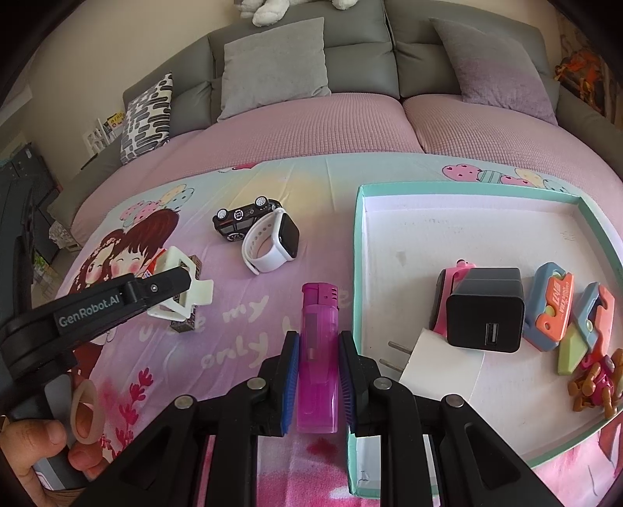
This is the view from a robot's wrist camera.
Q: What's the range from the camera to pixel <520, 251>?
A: Depth: 15.8 cm.
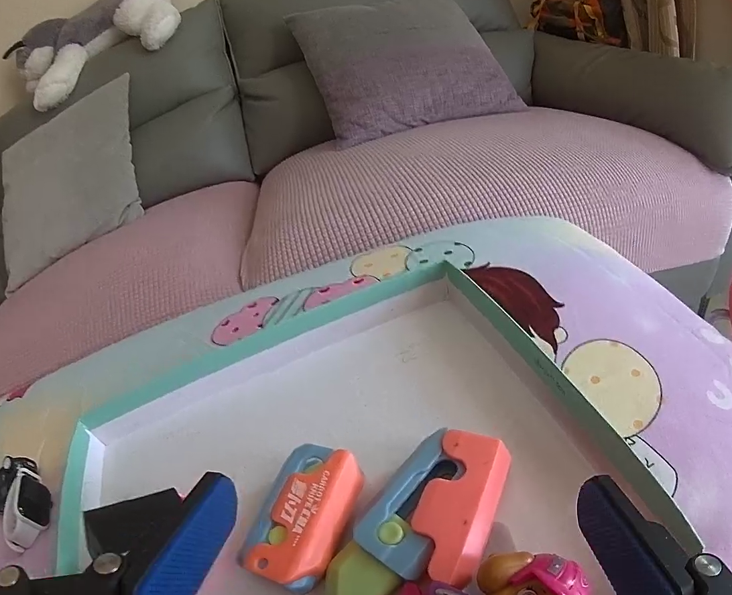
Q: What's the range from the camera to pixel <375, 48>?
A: Depth: 73.4 cm.
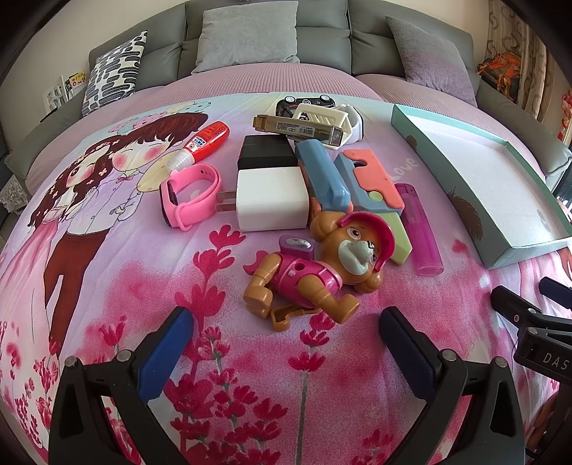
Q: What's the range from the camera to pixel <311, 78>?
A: Depth: 42.4 cm.
